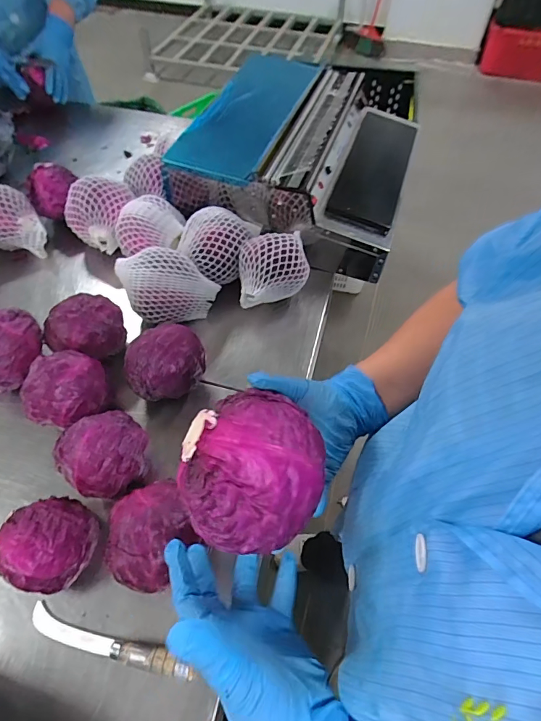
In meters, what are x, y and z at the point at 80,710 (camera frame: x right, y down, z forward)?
(-0.204, 0.374, 0.448)

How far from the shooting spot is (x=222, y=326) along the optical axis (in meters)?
0.77

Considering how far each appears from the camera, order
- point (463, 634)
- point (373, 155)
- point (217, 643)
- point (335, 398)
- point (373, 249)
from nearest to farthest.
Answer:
point (463, 634) → point (217, 643) → point (335, 398) → point (373, 249) → point (373, 155)

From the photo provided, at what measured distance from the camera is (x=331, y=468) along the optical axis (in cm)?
39.0

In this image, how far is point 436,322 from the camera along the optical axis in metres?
0.41

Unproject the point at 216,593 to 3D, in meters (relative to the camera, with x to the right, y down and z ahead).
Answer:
(-0.046, 0.197, 0.355)

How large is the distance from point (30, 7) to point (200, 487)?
147.4 centimetres

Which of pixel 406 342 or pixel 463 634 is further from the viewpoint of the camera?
pixel 406 342

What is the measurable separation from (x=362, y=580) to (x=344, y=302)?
1643mm

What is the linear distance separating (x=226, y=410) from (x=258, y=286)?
0.41 m

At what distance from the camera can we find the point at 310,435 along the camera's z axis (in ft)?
1.06

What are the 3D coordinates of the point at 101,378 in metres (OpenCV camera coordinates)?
(-0.240, 0.026, 0.594)

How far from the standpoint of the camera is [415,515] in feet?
0.83

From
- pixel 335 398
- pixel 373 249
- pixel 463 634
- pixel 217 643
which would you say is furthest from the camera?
pixel 373 249

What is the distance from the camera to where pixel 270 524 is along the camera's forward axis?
29.1cm

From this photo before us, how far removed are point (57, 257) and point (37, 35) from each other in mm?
806

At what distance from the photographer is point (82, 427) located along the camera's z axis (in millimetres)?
521

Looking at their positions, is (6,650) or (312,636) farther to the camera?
(312,636)

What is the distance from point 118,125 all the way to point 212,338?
2.988 feet

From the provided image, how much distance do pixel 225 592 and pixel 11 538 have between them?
0.863 feet

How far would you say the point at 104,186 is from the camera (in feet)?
2.55

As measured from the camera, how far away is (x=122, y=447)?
1.690 feet

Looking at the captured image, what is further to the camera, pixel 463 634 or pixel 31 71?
pixel 31 71
